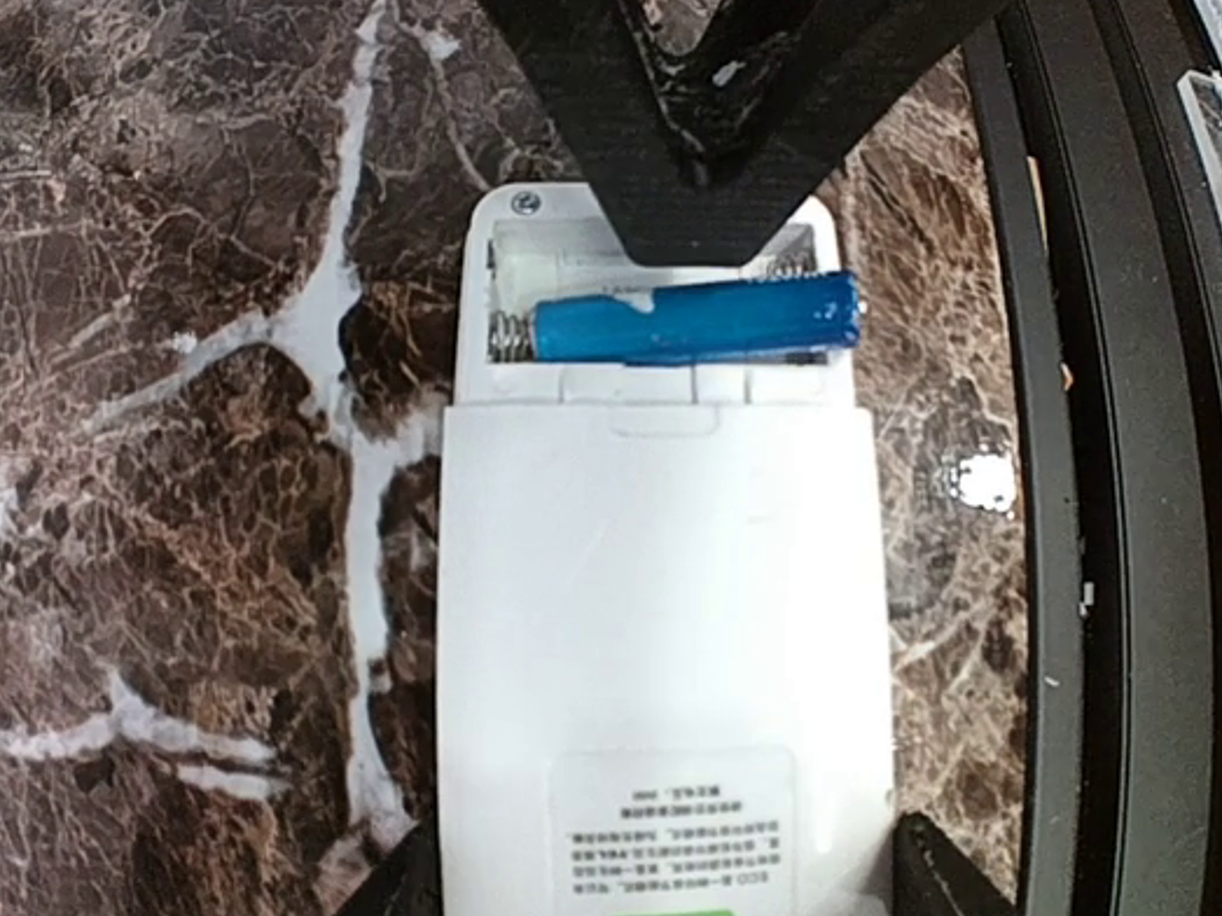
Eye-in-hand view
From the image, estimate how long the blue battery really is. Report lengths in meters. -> 0.042
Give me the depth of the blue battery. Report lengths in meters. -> 0.099
